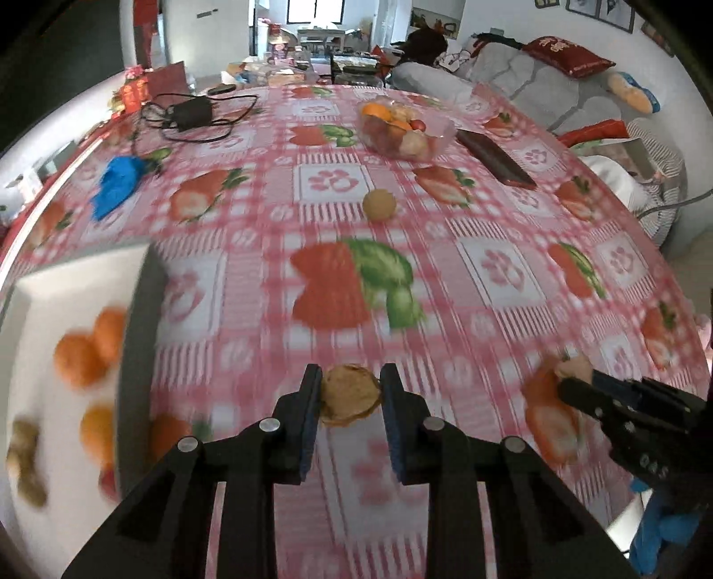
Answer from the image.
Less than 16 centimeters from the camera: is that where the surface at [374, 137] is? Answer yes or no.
No
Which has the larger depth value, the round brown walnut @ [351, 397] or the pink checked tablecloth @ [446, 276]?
The pink checked tablecloth
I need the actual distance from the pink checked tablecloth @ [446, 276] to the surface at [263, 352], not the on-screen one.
Around 13.5 centimeters
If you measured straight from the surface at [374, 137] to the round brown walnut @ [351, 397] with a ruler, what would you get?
Around 27.5 centimeters
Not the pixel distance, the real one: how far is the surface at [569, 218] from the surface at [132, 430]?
Around 49.5 centimeters
